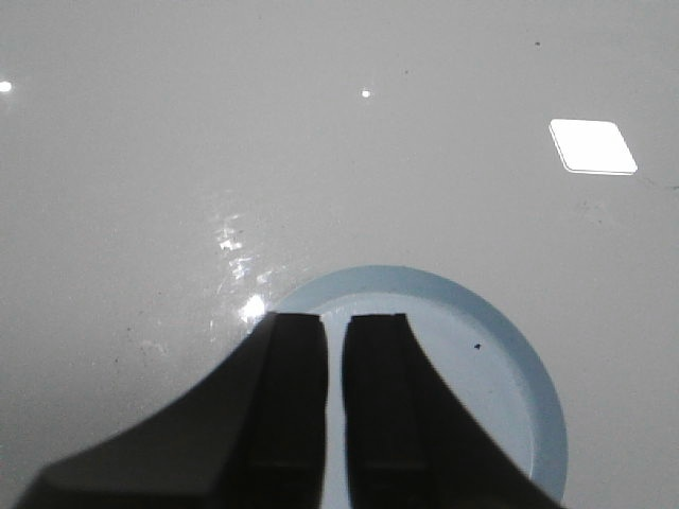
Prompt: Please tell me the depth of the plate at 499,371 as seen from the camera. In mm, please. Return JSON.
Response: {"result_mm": 325}

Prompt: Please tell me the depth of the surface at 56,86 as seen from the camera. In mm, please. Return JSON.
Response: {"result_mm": 458}

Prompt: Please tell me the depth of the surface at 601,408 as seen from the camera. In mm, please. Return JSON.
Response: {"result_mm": 316}

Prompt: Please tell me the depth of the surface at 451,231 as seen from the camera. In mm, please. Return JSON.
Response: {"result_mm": 394}

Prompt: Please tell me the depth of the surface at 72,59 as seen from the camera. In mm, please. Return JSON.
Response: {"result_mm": 483}

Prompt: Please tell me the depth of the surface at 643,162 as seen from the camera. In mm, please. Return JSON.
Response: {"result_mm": 463}

